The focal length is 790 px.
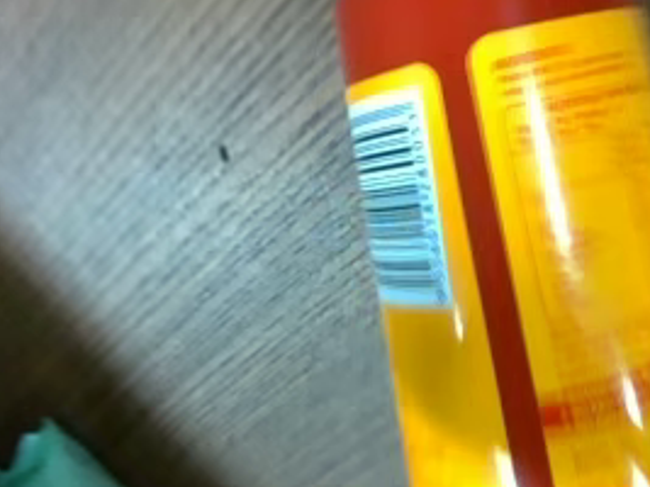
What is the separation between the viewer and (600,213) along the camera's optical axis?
0.101 m

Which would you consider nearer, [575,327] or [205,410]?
[575,327]

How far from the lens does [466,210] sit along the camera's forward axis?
0.346 ft

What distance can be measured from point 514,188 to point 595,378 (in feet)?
0.091

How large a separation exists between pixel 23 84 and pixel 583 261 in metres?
0.147

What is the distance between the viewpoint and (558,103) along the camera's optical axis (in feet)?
0.334

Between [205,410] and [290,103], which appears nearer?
[290,103]

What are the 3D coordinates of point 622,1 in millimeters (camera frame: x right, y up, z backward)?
(41, 34, -107)

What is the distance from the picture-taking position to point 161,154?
0.619 feet

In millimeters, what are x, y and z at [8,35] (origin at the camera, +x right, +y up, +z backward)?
(-70, 47, -196)

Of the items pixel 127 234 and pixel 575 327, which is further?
pixel 127 234

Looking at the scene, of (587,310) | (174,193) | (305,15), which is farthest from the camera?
(174,193)

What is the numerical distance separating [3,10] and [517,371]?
14.9 centimetres

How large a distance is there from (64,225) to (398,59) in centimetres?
12.4

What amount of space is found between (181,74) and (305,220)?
0.041 m

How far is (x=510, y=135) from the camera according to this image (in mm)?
103

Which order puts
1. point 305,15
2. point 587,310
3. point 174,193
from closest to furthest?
point 587,310, point 305,15, point 174,193

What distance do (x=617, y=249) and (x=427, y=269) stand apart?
0.026 m

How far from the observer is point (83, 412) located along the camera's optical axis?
227mm

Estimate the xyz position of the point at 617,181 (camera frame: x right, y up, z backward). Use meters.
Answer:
(0.039, 0.008, -0.102)

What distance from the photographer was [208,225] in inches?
7.46

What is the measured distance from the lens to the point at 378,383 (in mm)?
184

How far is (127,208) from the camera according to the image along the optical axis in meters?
0.197
